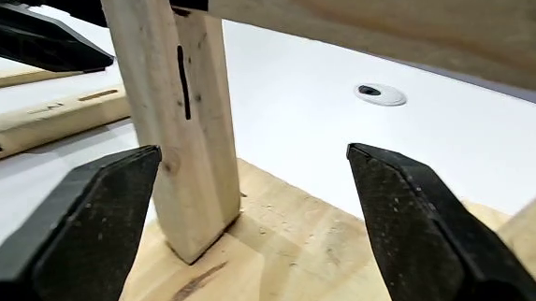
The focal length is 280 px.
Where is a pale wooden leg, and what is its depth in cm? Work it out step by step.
Location: (175, 79)
Edges: (125, 83), (223, 57)
Span in pixels = √((223 − 125)² + (83 − 57)²) = 101 px
True span ≈ 4.2 cm
Depth = focal length × true span / span in pixels = 280 × 4.2 / 101 = 11.6 cm
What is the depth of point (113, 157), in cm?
8.0
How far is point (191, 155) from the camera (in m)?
0.125
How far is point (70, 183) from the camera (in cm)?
6.5
